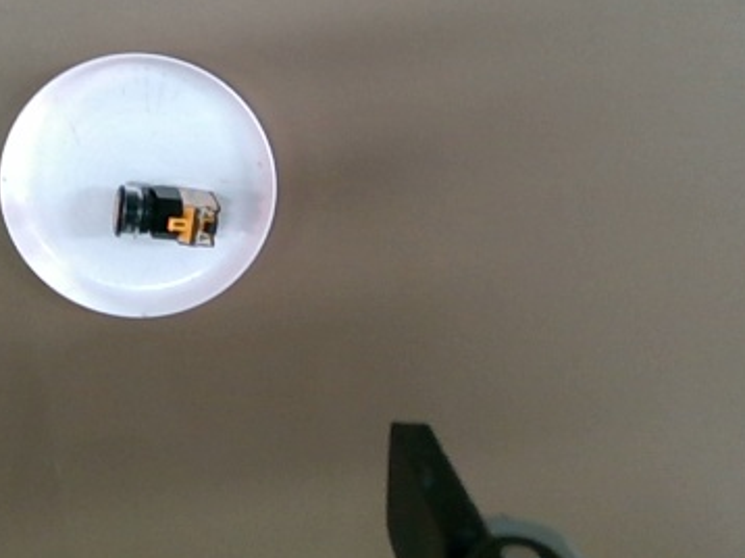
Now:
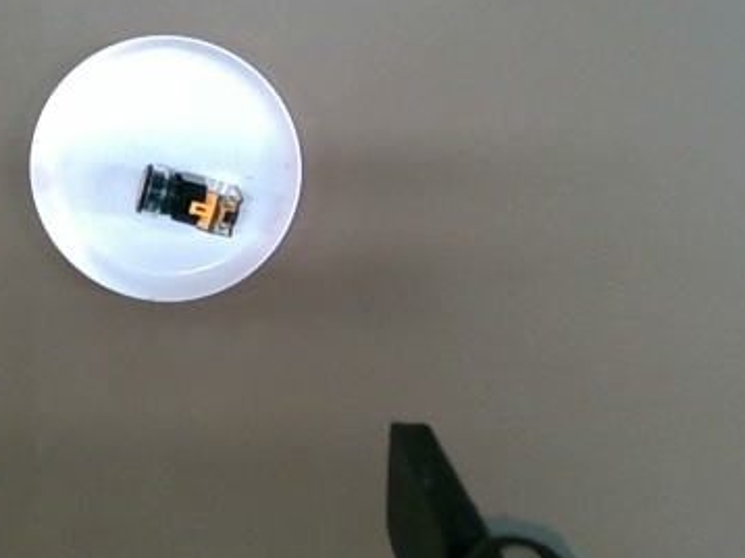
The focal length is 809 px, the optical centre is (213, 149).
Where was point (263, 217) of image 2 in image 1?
[243, 218]
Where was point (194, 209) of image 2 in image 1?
[173, 225]
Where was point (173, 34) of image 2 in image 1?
[125, 51]
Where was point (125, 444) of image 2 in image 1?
[141, 455]
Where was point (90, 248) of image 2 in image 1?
[74, 274]
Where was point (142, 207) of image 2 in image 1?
[120, 229]
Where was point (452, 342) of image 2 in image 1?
[449, 311]
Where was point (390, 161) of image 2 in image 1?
[363, 144]
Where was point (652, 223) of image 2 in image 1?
[633, 168]
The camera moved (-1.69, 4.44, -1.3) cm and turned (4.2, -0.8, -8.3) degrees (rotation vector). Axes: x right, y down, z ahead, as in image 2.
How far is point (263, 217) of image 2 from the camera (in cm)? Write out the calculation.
In image 1: (243, 218)
Lens distortion: small
With the camera's turn undone = (243, 218) rotated by (-4.2, 0.8, 8.3) degrees = (240, 283)
Parallax in y = 283 - 217 = 66 px
Pixels from centre = 283 - 149 = 134 px
Depth = (focal length · move down - pixels from centre · move ahead) / parallax = (809 · 4.44 - 134 · (-1.3)) / 66 = (3591.96 - (-174.2)) / 66 = 3766.16 / 66 = 57.1 cm
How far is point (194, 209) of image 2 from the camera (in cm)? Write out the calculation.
In image 1: (173, 225)
Lens distortion: small
With the camera's turn undone = (173, 225) rotated by (-4.2, 0.8, 8.3) degrees = (169, 279)
Parallax in y = 279 - 209 = 70 px
Pixels from centre = 279 - 149 = 130 px
Depth = (focal length · move down - pixels from centre · move ahead) / parallax = (809 · 4.44 - 130 · (-1.3)) / 70 = (3591.96 - (-169)) / 70 = 3760.96 / 70 = 53.7 cm
